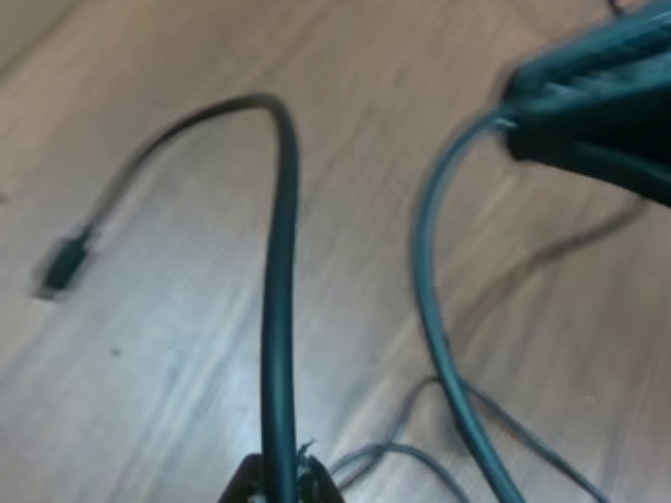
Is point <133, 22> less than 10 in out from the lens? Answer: No
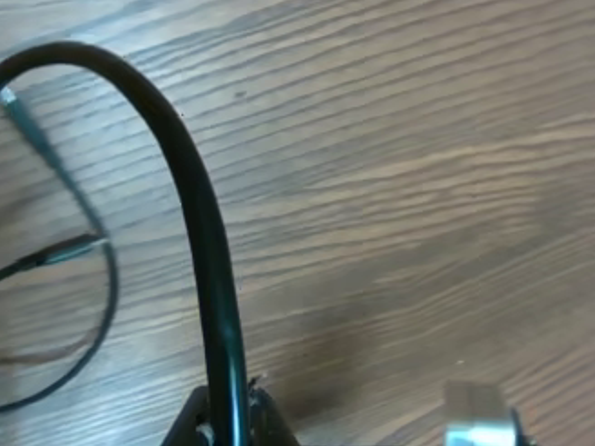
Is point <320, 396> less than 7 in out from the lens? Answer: No
